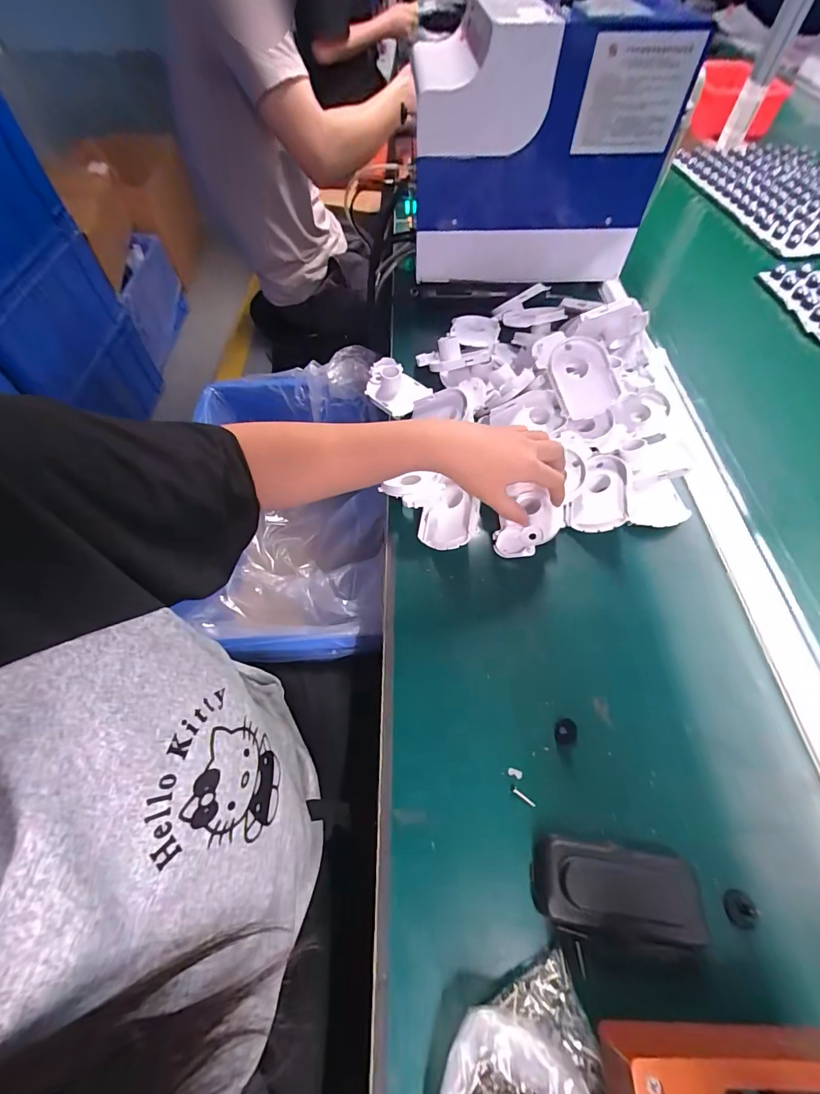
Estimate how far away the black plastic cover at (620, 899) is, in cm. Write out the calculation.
Edge pixels: (531, 882), (703, 907)
Real size: about 11.8 cm
Size in the image = sqrt((703 - 531)^2 + (907 - 882)^2) = 174 px
Focal length: about 420 px
Depth = focal length * real size / size in the image = 420 * 11.8 / 174 = 28.5 cm
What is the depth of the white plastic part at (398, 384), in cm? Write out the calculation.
Edge pixels: (369, 371), (414, 406)
Real size: about 7.7 cm
Size in the image = sqrt((414 - 369)^2 + (406 - 371)^2) = 57 px
Depth = focal length * real size / size in the image = 420 * 7.7 / 57 = 56.7 cm
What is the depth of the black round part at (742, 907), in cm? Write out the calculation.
Edge pixels: (730, 888), (751, 930)
Real size: about 3.3 cm
Size in the image = sqrt((751 - 730)^2 + (930 - 888)^2) = 47 px
Depth = focal length * real size / size in the image = 420 * 3.3 / 47 = 29.5 cm
